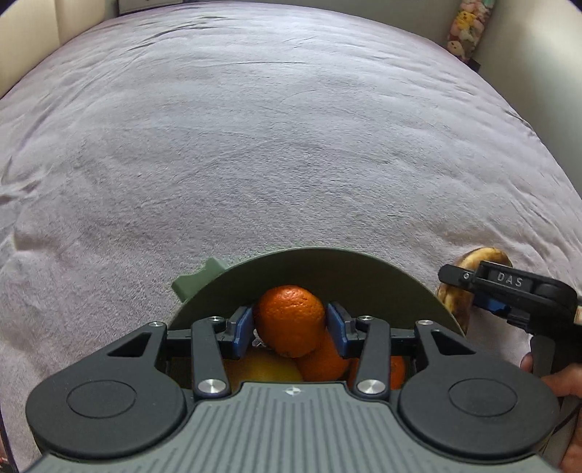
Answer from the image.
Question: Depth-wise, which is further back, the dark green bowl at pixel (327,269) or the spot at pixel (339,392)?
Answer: dark green bowl at pixel (327,269)

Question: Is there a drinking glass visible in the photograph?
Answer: No, there is not.

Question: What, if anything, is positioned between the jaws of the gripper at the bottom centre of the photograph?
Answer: A round orange fruit is positioned between the two black jaws.

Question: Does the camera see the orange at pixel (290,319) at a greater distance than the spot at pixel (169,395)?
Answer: Yes

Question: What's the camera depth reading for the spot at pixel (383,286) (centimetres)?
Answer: 17.0

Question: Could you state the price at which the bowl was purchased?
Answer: The purchase price of the bowl cannot be determined from the photograph.

